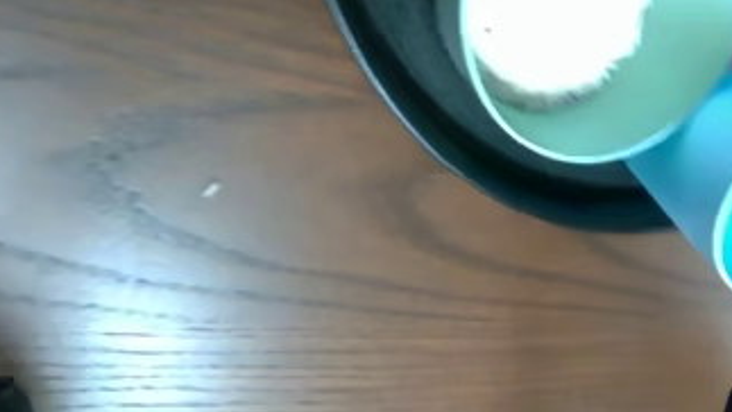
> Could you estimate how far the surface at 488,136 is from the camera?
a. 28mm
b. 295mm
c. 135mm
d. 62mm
b
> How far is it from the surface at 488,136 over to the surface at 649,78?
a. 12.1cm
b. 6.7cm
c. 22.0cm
b
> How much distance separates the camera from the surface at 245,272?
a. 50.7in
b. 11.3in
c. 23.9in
b
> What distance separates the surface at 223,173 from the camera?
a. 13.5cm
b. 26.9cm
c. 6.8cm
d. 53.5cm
b
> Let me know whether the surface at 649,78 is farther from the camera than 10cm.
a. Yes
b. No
a
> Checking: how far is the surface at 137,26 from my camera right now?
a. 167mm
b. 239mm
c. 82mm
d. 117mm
b
